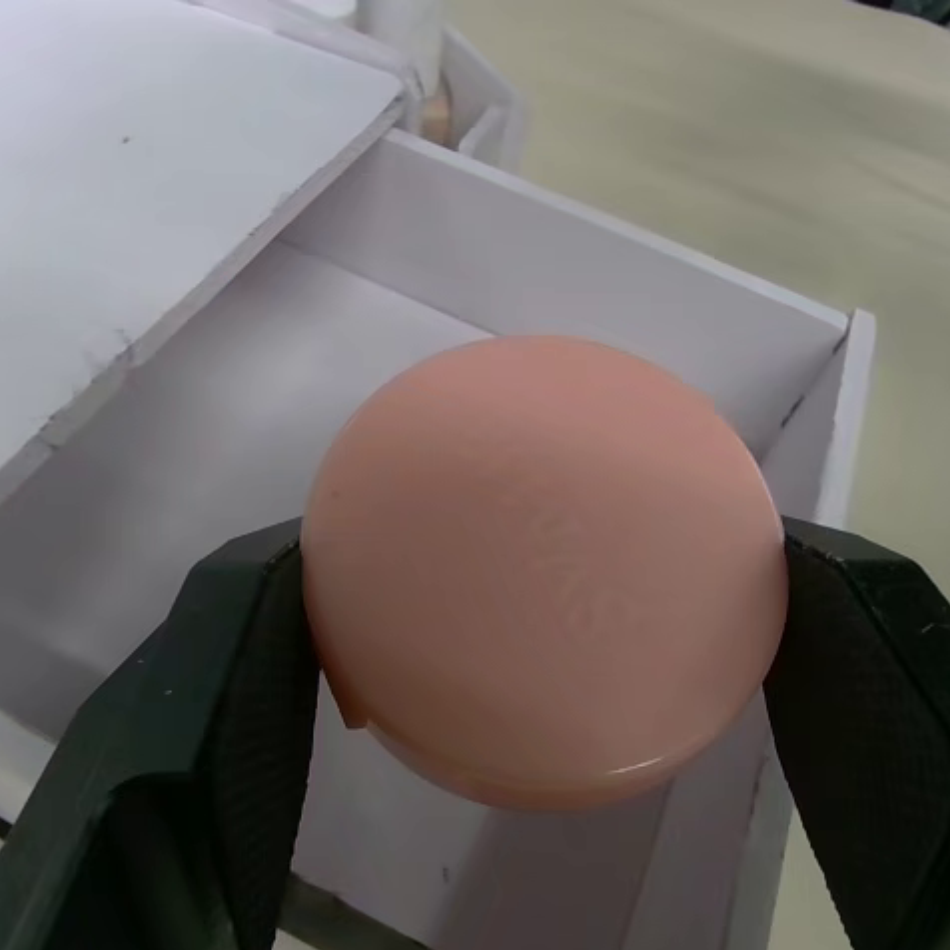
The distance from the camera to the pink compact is 0.077 m.
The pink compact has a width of 0.050 m.
